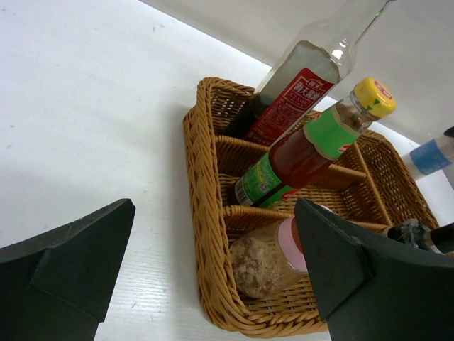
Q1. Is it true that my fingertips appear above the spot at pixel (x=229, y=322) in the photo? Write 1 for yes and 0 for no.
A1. 1

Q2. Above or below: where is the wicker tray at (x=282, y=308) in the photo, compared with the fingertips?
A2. below

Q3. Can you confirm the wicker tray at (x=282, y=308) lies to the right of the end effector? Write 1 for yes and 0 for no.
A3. 1

